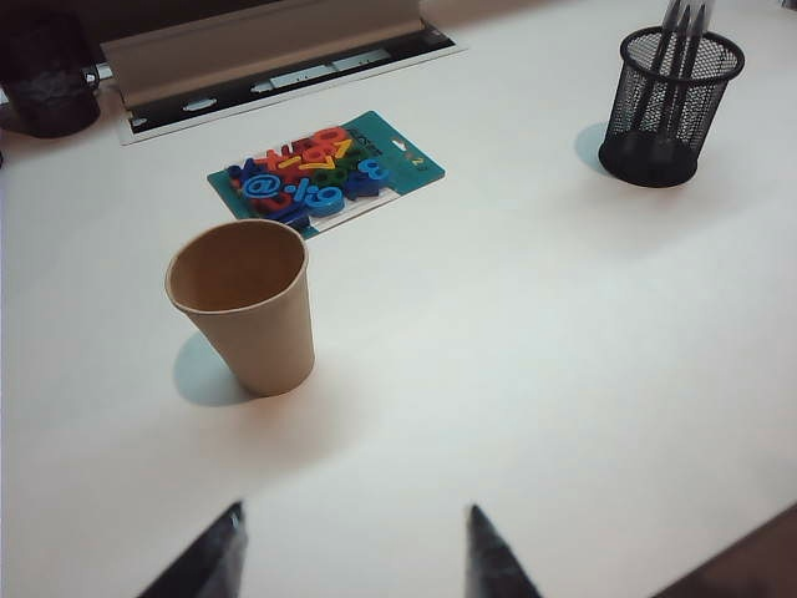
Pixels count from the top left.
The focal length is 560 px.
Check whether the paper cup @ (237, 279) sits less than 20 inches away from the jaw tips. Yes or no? Yes
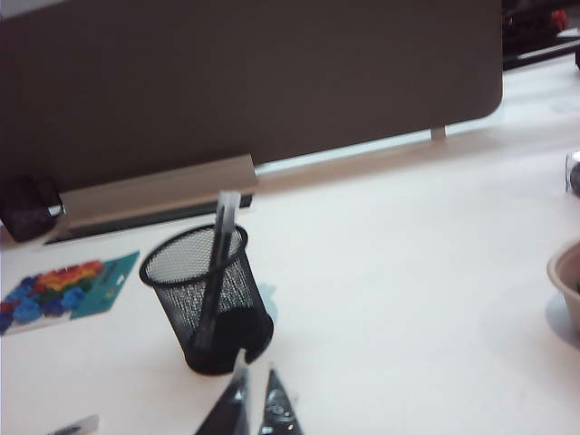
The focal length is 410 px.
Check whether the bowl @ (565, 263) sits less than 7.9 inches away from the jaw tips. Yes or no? No
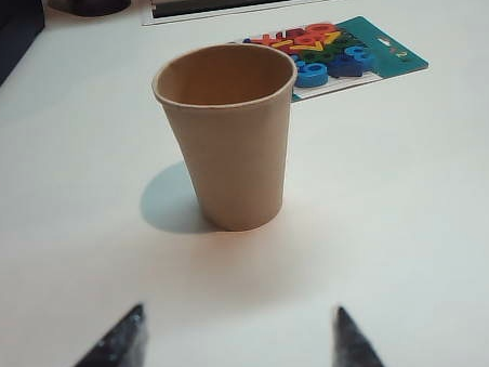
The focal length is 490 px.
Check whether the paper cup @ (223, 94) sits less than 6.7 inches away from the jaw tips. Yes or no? No
